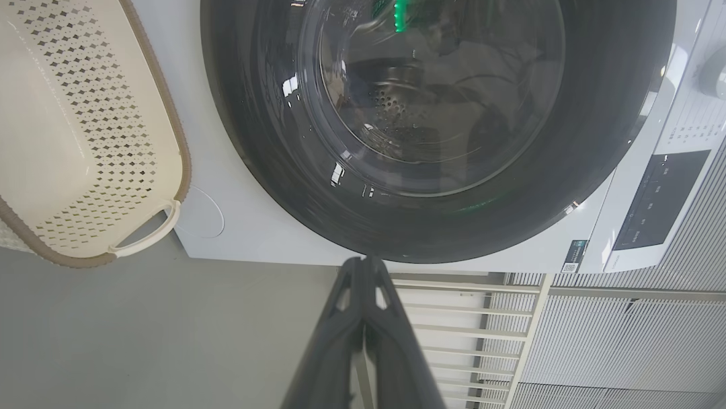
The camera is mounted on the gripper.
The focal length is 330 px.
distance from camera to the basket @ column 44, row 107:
0.387 m
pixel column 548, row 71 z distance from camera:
0.351 m
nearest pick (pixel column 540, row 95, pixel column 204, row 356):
pixel column 540, row 95
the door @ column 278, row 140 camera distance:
0.391 m
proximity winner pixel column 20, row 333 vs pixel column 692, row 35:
pixel column 692, row 35
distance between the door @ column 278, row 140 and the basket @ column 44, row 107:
0.288 m
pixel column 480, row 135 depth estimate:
0.404 m
